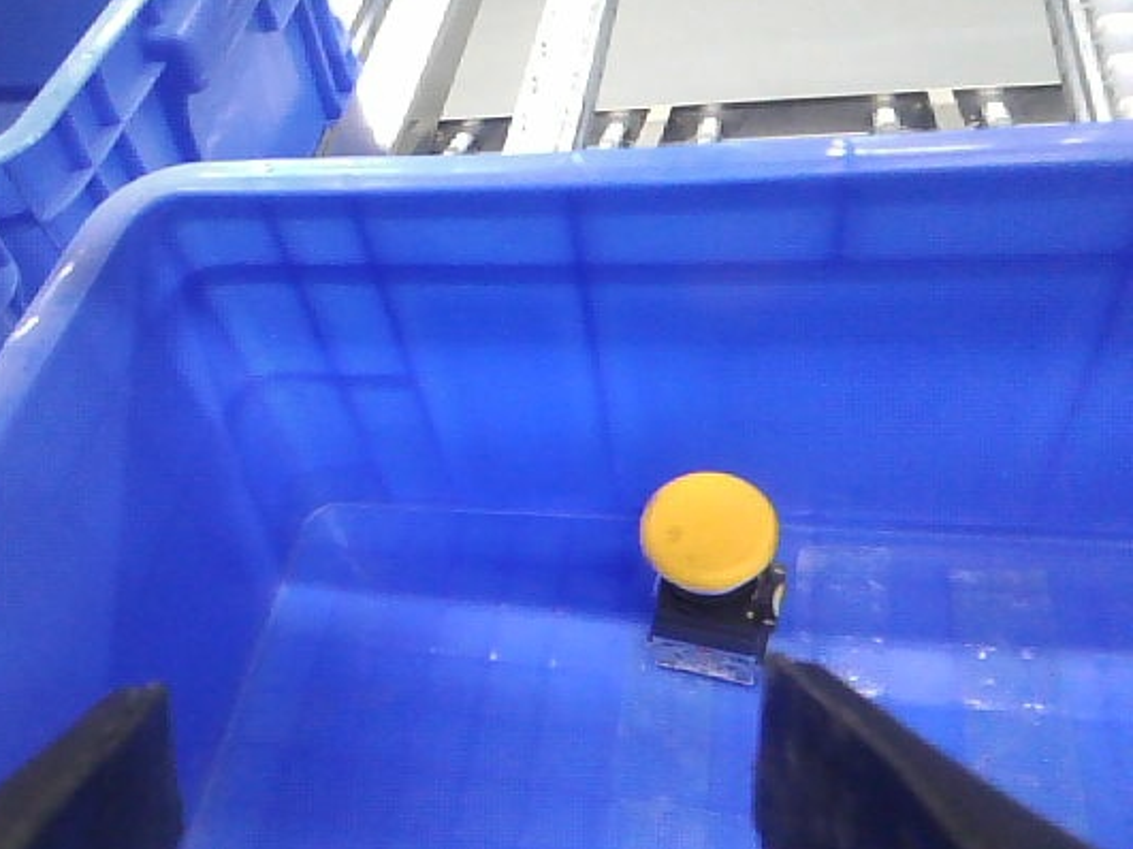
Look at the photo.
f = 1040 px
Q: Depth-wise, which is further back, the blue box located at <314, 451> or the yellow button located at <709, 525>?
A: The blue box
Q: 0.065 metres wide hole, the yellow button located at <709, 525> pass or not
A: Yep
